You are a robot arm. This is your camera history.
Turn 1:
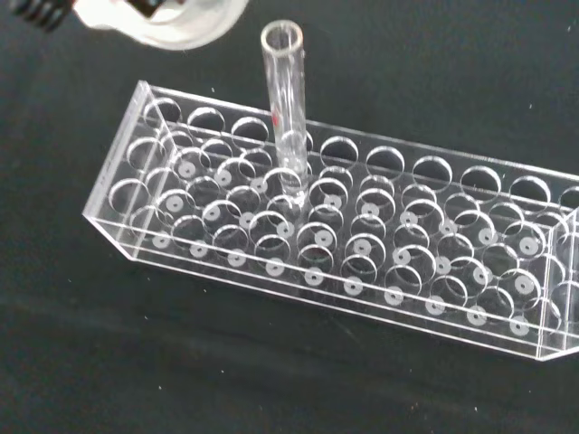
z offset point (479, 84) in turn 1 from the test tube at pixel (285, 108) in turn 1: 14.1 centimeters
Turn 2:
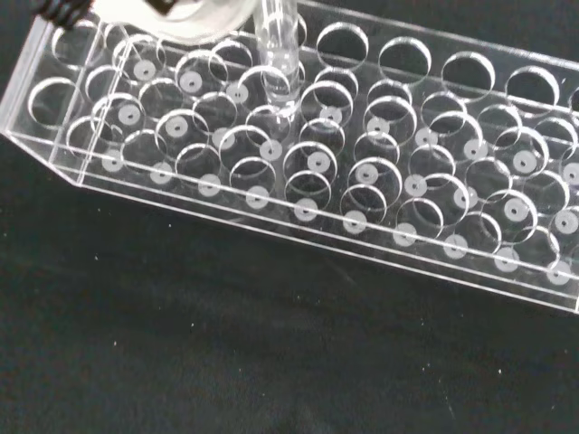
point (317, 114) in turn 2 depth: 27.2 centimeters
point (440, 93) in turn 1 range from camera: 37.7 centimeters
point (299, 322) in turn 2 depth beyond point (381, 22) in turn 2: 4.2 centimeters
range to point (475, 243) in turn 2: 26.1 centimeters
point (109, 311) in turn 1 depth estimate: 32.4 centimeters
